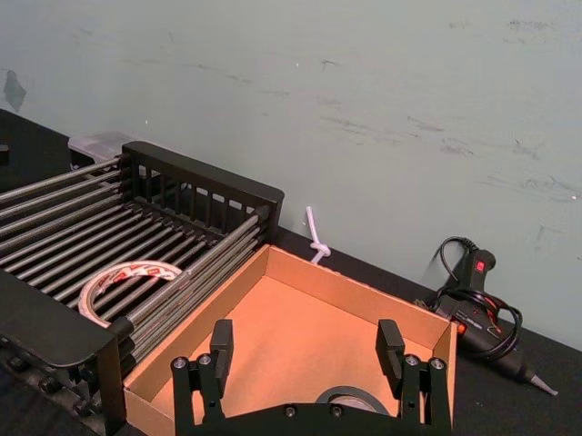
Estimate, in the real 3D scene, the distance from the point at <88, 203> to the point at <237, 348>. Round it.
25 cm.

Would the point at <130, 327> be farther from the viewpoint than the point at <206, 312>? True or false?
False.

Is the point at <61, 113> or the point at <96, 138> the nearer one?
The point at <96, 138>.

